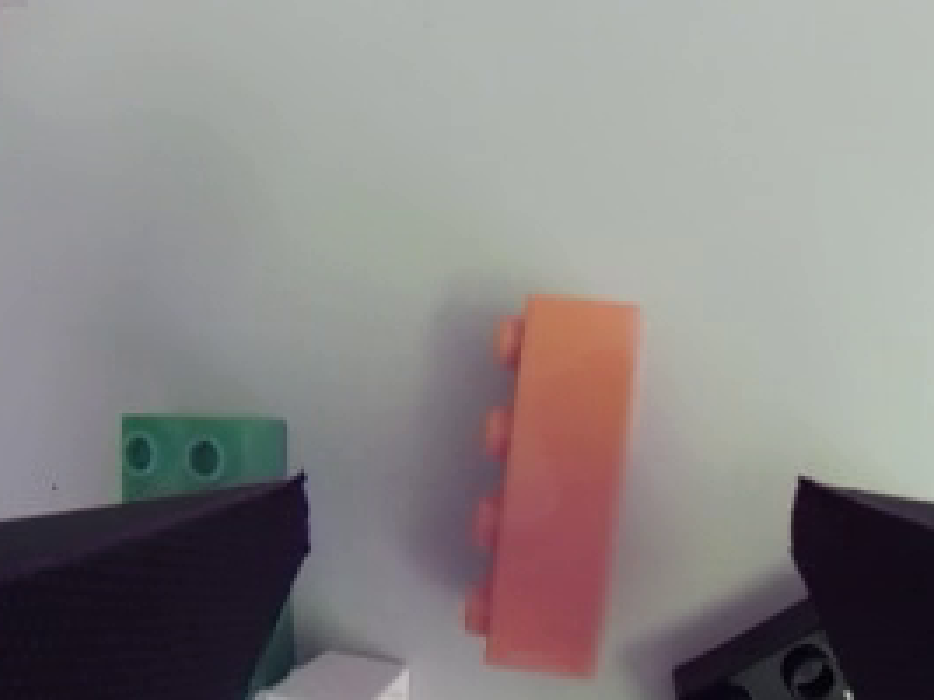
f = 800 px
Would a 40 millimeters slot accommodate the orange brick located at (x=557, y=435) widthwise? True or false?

True

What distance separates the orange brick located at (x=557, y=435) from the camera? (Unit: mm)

Its depth is about 127 millimeters.

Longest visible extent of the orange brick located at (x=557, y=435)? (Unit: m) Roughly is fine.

Around 0.06 meters, longest side.

